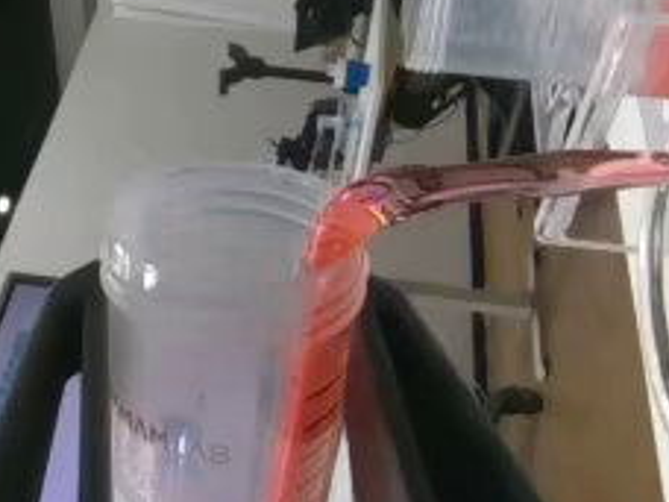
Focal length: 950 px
* **the surface at (x=632, y=482) range from camera (feet):** 7.6
* **depth to the surface at (x=162, y=80) (feet):** 15.2
* **the surface at (x=497, y=306) or the surface at (x=1, y=16) farther away:** surface at (x=1, y=16)
